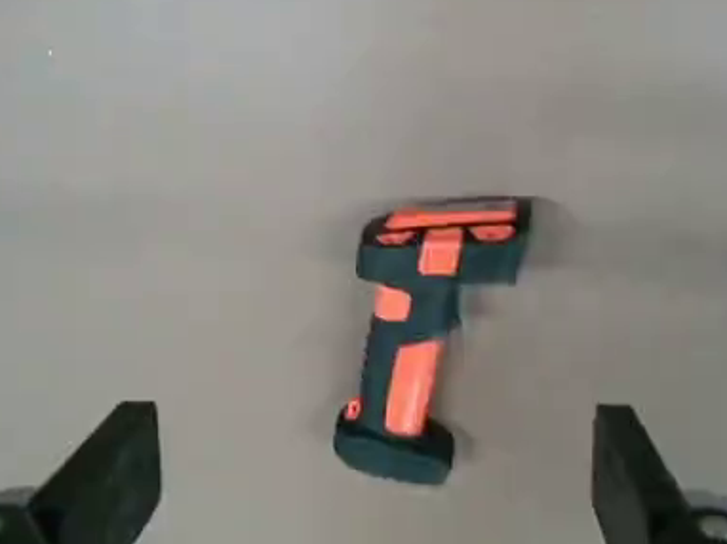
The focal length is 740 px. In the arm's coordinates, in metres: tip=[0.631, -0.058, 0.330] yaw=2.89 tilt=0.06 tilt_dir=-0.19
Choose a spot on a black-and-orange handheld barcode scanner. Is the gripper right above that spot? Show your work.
Black-and-orange handheld barcode scanner: pixel (431, 250)
Where the gripper would land: (447, 188)
Error right in the picture ≈ -0.007 m
Error up in the picture ≈ -0.026 m
Picture right, in the arm's axes = (cos(yaw), sin(yaw)) = (cos(2.89), sin(2.89)) = (-0.969, 0.249)
Picture up, in the arm's axes = (-sin(yaw), cos(yaw)) = (-0.249, -0.969)
Move = error right × picture right + error up × picture up = -0.007 × (-0.969, 0.249) + (-0.026) × (-0.249, -0.969) = (0.013, 0.023) m
Target = tip + move = (0.631, -0.058) + (0.013, 0.023) = (0.644, -0.035) m
Length of the move = √(0.013² + 0.023²) = 0.026 m
Lined up (within 0.02 m)? 0.026 ≥ 0.02, so no
